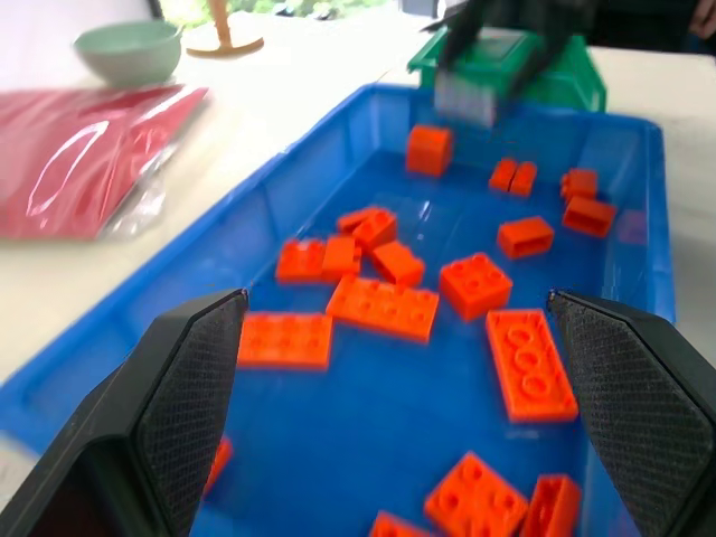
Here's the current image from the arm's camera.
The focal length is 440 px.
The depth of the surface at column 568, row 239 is 29.7 cm.
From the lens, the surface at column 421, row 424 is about 20.7 cm away.
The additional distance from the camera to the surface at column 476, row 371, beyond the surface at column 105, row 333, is 3.2 cm.
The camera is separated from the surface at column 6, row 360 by 25.0 cm.
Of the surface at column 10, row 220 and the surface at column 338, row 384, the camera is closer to the surface at column 338, row 384.
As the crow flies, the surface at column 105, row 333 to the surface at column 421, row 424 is 15.0 cm.
